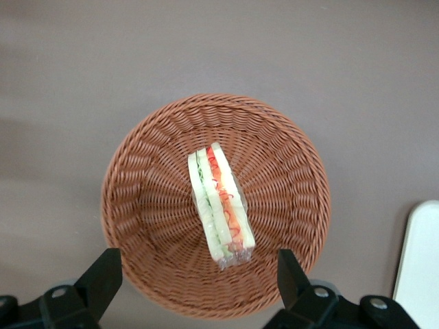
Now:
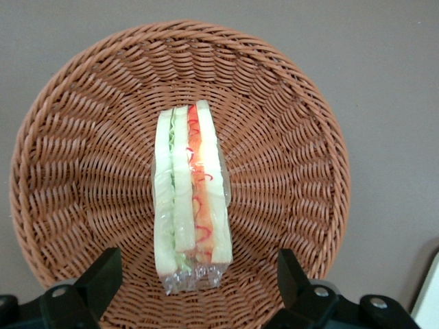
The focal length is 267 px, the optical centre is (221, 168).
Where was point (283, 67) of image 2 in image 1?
[265, 111]
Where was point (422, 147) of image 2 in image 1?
[382, 138]
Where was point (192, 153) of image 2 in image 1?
[217, 182]
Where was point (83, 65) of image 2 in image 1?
[135, 138]
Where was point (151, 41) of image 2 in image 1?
[175, 113]
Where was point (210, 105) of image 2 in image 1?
[220, 144]
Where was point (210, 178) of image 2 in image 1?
[232, 196]
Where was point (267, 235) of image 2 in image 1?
[278, 225]
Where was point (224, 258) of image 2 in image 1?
[250, 244]
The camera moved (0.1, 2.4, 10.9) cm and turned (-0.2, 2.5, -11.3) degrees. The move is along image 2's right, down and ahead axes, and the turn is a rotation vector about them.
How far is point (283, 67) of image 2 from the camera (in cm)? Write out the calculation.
In image 1: (265, 111)
Lens distortion: small
Corrected for the turn = (265, 111) rotated by (0.2, -2.5, 11.3) degrees = (264, 119)
Shift in y = 119 - 67 = 52 px
Pixels from centre = 119 - 168 = -49 px
Depth = (focal length * move down - pixels from centre * move ahead) / shift = (267 * 2.4 - (-49) * 10.9) / 52 = (640.8 - (-534.1)) / 52 = 1174.9 / 52 = 22.6 cm
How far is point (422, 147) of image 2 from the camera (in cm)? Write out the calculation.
In image 1: (382, 138)
Lens distortion: small
Corrected for the turn = (382, 138) rotated by (0.2, -2.5, 11.3) degrees = (369, 168)
Shift in x = 369 - 422 = -53 px
Pixels from centre = 369 - 221 = 148 px
Depth = (focal length * move right - pixels from centre * move ahead) / shift = (267 * 0.1 - 148 * 10.9) / (-53) = (26.7 - 1613.2) / (-53) = -1586.5 / (-53) = 29.9 cm
